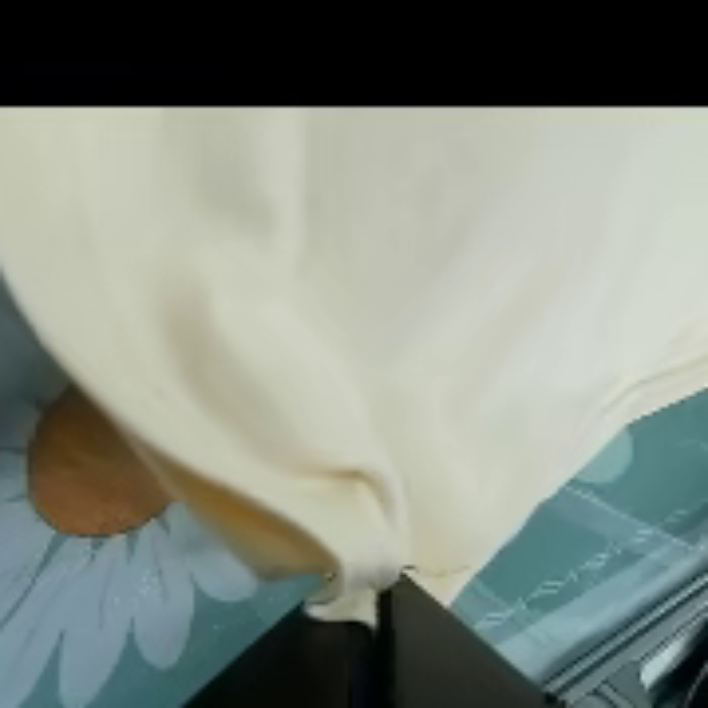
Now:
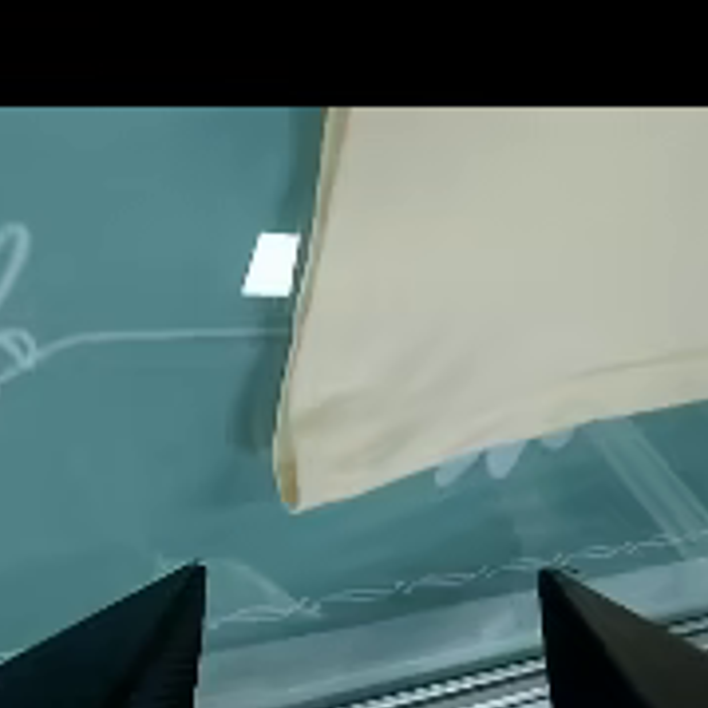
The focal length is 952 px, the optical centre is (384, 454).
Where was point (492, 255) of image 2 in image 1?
[70, 304]
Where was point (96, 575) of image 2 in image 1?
out of view
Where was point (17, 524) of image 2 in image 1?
out of view
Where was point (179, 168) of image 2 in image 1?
out of view
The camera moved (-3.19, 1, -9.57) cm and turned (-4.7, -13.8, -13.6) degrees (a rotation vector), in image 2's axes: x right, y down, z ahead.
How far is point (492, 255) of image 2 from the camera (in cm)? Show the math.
In image 1: (70, 304)
Lens distortion: small
Without the rotation = (70, 304) rotated by (4.7, 13.8, 13.6) degrees = (356, 190)
Parallax in x = 356 - 492 = -136 px
Pixels from centre = 356 - 384 = -28 px
Depth = (focal length · move right - pixels from centre · move ahead) / parallax = (952 · (-3.19) - (-28) · (-9.57)) / (-136) = (-3036.88 - 267.96) / (-136) = -3304.84 / (-136) = 24.3 cm
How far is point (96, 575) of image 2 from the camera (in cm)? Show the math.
In image 1: out of view, so can't triangulate
Depth by eye ≈ 26.3 cm
